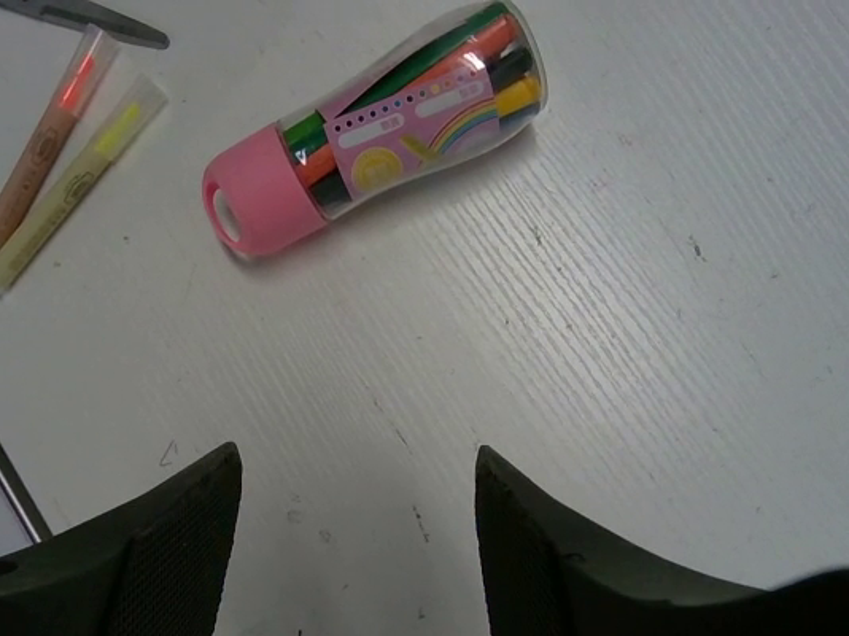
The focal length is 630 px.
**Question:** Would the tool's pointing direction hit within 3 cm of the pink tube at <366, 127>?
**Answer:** yes

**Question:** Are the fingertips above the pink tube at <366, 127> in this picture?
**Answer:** No.

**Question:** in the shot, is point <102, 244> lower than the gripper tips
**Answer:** No.

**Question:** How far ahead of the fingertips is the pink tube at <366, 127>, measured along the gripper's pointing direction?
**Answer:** 5.1 in ahead.

